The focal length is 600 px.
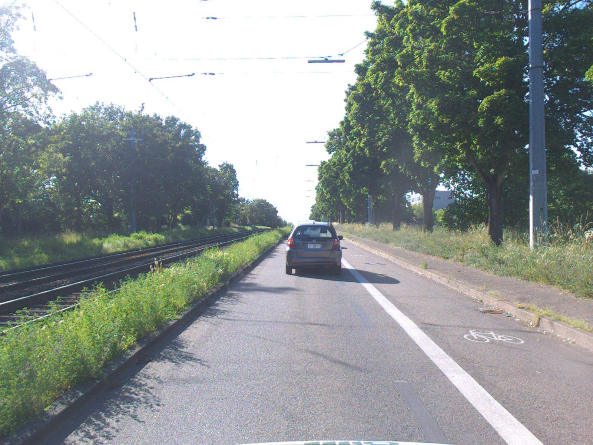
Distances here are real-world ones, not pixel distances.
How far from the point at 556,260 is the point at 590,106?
392 inches

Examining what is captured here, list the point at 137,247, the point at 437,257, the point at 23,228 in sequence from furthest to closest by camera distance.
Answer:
the point at 23,228 > the point at 137,247 > the point at 437,257

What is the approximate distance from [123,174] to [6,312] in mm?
57215

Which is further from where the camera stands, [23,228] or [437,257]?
[23,228]

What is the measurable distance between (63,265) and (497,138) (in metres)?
16.3

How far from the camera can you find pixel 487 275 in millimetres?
15422

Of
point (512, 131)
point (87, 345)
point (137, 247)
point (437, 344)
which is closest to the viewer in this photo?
point (87, 345)

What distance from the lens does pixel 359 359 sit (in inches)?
264

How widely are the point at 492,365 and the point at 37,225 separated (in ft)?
178

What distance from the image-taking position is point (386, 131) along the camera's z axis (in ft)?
107

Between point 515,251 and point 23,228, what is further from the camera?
point 23,228

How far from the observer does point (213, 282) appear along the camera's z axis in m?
12.7

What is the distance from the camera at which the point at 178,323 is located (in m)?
8.42

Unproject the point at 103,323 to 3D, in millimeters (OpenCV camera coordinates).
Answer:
(-1974, 986, 6236)

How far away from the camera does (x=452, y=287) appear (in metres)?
14.4

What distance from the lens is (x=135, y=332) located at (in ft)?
23.4

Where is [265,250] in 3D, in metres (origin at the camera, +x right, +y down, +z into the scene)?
(-1.41, 1.25, 27.80)

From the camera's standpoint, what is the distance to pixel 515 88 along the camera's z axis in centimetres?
1839

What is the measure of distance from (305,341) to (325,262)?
29.8ft

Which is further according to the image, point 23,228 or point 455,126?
point 23,228

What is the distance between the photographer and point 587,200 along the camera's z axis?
6127cm

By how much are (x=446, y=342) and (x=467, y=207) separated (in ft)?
111

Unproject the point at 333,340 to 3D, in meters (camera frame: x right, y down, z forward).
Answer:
(0.47, 1.44, 7.64)
